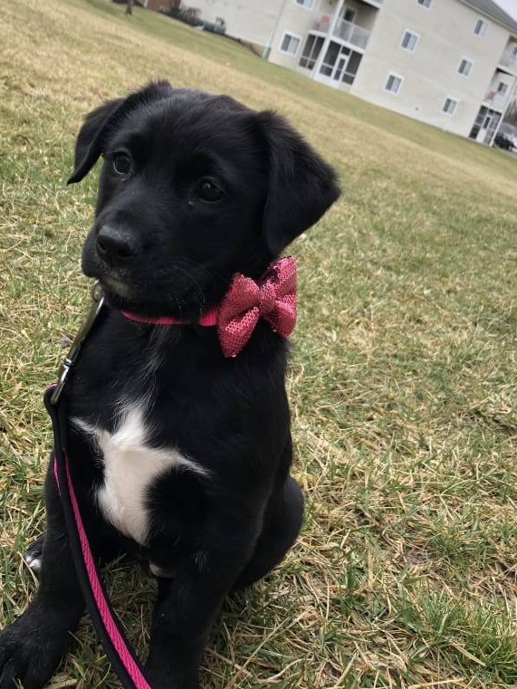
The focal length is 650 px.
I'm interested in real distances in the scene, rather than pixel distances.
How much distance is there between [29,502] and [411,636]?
1.36 metres

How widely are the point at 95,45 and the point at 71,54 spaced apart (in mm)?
2975

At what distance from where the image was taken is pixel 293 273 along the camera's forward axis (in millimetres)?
1688

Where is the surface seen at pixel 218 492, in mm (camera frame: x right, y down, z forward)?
(-92, 338, 1508)

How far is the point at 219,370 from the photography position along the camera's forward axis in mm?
1574

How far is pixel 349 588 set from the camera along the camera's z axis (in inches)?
91.3

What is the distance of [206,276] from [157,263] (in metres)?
0.14

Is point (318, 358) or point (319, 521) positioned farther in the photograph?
point (318, 358)

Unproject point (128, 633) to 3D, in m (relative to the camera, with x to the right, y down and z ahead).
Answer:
(-0.38, 0.84, 1.93)

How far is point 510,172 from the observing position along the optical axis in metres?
31.1

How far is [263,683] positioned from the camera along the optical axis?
191cm

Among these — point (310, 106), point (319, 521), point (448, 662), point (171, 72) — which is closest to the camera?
point (448, 662)

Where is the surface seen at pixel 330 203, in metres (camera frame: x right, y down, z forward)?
(0.20, -0.39, 1.75)

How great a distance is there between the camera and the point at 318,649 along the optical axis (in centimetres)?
208

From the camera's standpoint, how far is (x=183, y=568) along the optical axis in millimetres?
1610

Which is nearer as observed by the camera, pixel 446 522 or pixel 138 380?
pixel 138 380

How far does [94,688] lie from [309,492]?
1273 millimetres

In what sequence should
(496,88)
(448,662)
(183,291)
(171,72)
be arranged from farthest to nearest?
(496,88) → (171,72) → (448,662) → (183,291)

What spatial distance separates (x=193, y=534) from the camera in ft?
5.17

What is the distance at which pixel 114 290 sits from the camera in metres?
1.52

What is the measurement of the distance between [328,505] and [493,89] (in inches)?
2342

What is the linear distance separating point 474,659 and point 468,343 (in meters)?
2.89

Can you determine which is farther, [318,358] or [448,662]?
[318,358]
